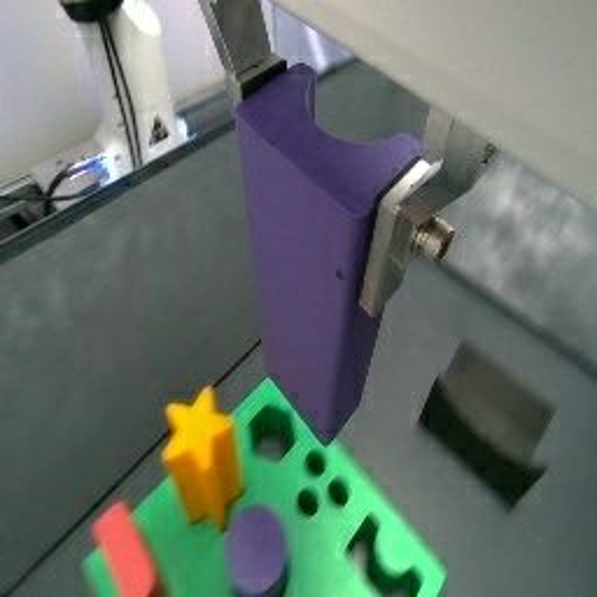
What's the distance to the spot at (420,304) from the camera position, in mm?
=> Approx. 568 mm.
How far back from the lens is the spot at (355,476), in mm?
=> Approx. 371 mm.
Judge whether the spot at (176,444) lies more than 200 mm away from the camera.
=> Yes.
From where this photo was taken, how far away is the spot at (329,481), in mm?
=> Approx. 367 mm.
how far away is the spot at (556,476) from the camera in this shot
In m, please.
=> Approx. 0.428 m.
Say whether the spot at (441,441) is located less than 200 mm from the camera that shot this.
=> No.
